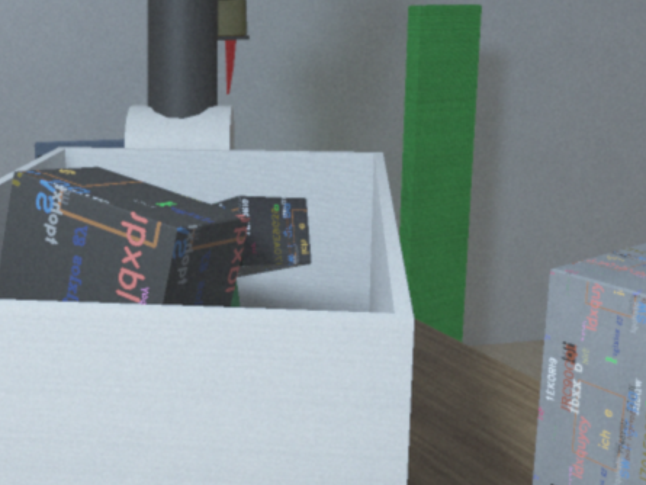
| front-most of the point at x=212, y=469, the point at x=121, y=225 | point at x=212, y=469 |
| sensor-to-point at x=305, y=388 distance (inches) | 14.4 |
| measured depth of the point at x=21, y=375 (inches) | 14.5 |
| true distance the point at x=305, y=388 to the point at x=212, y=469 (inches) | 2.1 |
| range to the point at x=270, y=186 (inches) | 28.5 |
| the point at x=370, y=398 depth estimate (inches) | 14.4 |
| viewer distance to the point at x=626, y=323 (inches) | 12.3 |
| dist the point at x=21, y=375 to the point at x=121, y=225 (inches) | 3.7 |
